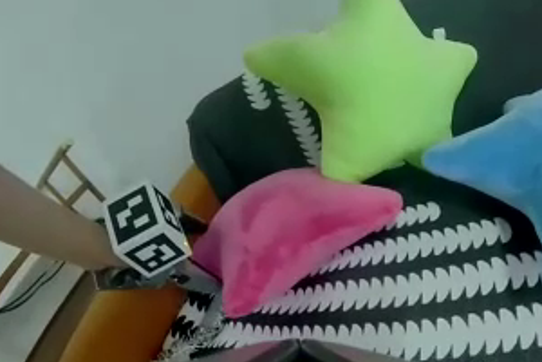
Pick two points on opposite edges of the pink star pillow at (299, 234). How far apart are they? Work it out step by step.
True size ≈ 15.4 cm
Edge pixels: (263, 180), (320, 266)
Apparent size = sqrt((320 - 263)^2 + (266 - 180)^2) = 103 px
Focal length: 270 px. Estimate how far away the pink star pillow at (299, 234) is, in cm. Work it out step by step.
Depth = focal length * true size / apparent size = 270 * 15.4 / 103 = 40.4 cm
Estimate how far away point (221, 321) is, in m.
0.432
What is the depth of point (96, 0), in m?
0.474
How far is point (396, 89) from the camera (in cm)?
32.5
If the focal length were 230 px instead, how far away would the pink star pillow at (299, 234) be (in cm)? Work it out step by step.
Depth = focal length * true size / apparent size = 230 * 15.4 / 103 = 34.4 cm
